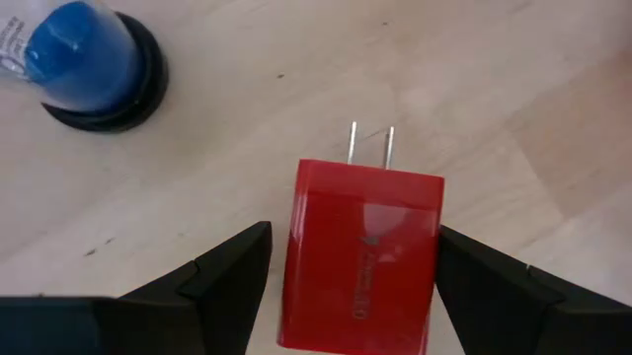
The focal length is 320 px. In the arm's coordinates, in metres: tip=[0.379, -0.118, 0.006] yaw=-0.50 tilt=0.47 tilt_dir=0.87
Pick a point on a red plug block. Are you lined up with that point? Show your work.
Red plug block: at (360, 261)
Spot straight below the gripper: (348, 236)
Offset right in the picture ~ 0.000 m
Offset up in the picture ~ -0.007 m
Picture right, in the arm's axes = (cos(yaw), sin(yaw)) = (cos(-0.50), sin(-0.50)) = (0.878, -0.479)
Picture up, in the arm's axes = (-sin(yaw), cos(yaw)) = (0.479, 0.878)
Move = offset right * picture right + offset up * picture up = 0.000 * (0.878, -0.479) + (-0.007) * (0.479, 0.878) = (-0.003, -0.006) m
Target = tip + move = (0.379, -0.118) + (-0.003, -0.006) = (0.376, -0.124) m
Distance to move = sqrt((-0.003)**2 + (-0.006)**2) = 0.007 m
Lined up (within 0.02 m)? 0.007 < 0.02, so yes
